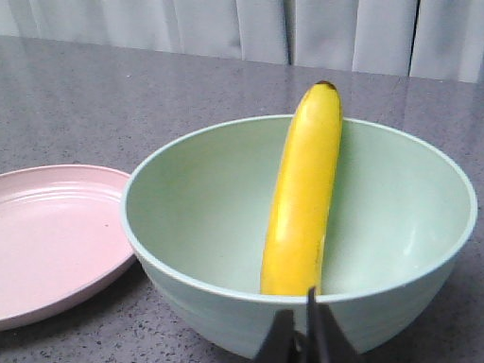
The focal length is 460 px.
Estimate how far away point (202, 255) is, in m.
0.32
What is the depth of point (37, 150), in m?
0.53
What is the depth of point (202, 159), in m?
0.34
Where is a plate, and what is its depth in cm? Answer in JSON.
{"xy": [62, 245], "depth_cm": 37.9}
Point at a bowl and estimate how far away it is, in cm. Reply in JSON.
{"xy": [197, 200], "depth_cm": 33.3}
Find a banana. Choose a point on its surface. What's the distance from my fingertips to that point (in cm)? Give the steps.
Where the fingertips would meet: pixel (307, 343), depth ≈ 11.7 cm
Banana: pixel (293, 252), depth ≈ 28.6 cm
Forward = object depth - fingertip depth = 28.6 - 11.7 = 16.9 cm
Right of the fingertips ≈ -0.4 cm
Down from the fingertips ≈ -0.9 cm
Straight-line distance = √(forward² + right² + down²) = √(16.9² + (-0.4)² + (-0.9)²) = 16.9 cm
